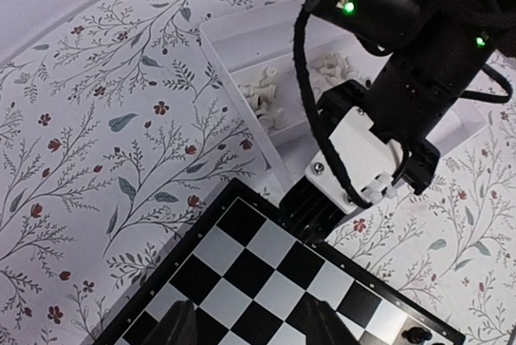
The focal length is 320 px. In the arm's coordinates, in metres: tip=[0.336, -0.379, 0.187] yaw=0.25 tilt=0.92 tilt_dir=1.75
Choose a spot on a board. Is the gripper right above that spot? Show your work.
Board: at (248, 277)
Going straight down, the gripper lands at: (234, 308)
Offset right in the picture ≈ 0.012 m
Offset up in the picture ≈ 0.027 m
Picture right, in the arm's axes = (cos(yaw), sin(yaw)) = (cos(0.25), sin(0.25)) = (0.969, 0.247)
Picture up, in the arm's axes = (-sin(yaw), cos(yaw)) = (-0.247, 0.969)
Move = offset right × picture right + offset up × picture up = 0.012 × (0.969, 0.247) + 0.027 × (-0.247, 0.969) = (0.005, 0.029) m
New position = tip + move = (0.336, -0.379) + (0.005, 0.029) = (0.341, -0.350) m
Distance to move = √(0.005² + 0.029²) = 0.029 m
Lined up (within 0.02 m)? 0.029 ≥ 0.02, so no
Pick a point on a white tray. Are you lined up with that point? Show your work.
White tray: at (249, 41)
Going straight down, the gripper lands at: (234, 308)
Offset right in the picture ≈ 0.013 m
Offset up in the picture ≈ 0.299 m
Picture right, in the arm's axes = (cos(yaw), sin(yaw)) = (cos(0.25), sin(0.25)) = (0.969, 0.247)
Picture up, in the arm's axes = (-sin(yaw), cos(yaw)) = (-0.247, 0.969)
Move = offset right × picture right + offset up × picture up = 0.013 × (0.969, 0.247) + 0.299 × (-0.247, 0.969) = (-0.061, 0.293) m
New position = tip + move = (0.336, -0.379) + (-0.061, 0.293) = (0.275, -0.086) m
Distance to move = √((-0.061)² + 0.293²) = 0.299 m
Lined up (within 0.02 m)? 0.299 ≥ 0.02, so no
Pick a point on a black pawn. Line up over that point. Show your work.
Black pawn: at (416, 335)
Going straight down, the gripper lands at: (234, 308)
Offset right in the picture ≈ 0.161 m
Offset up in the picture ≈ -0.037 m
Picture right, in the arm's axes = (cos(yaw), sin(yaw)) = (cos(0.25), sin(0.25)) = (0.969, 0.247)
Picture up, in the arm's axes = (-sin(yaw), cos(yaw)) = (-0.247, 0.969)
Move = offset right × picture right + offset up × picture up = 0.161 × (0.969, 0.247) + (-0.037) × (-0.247, 0.969) = (0.165, 0.004) m
New position = tip + move = (0.336, -0.379) + (0.165, 0.004) = (0.501, -0.375) m
Distance to move = √(0.165² + 0.004²) = 0.165 m
Lined up before the move (within 0.02 m)? 0.165 ≥ 0.02, so no
